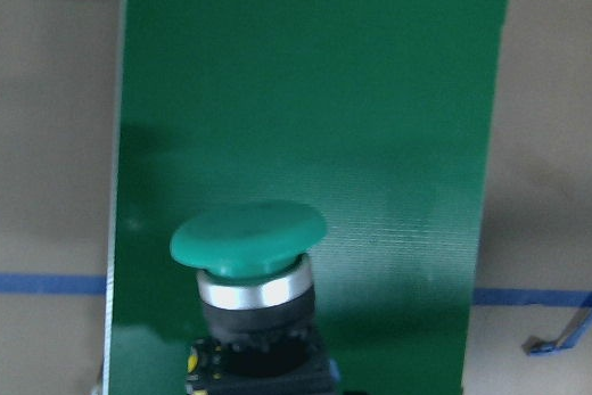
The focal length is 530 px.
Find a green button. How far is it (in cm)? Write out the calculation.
Pixel: (253, 239)
Edges: (171, 252), (326, 230)
Size in the image = √((326 - 171)² + (252 - 230)²) = 157 px
True size ≈ 4.6 cm
Distance = focal length × true size / size in the image = 530 × 4.6 / 157 = 15.5 cm
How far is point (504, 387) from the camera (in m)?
0.32
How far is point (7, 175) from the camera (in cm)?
25.4
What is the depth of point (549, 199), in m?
0.30
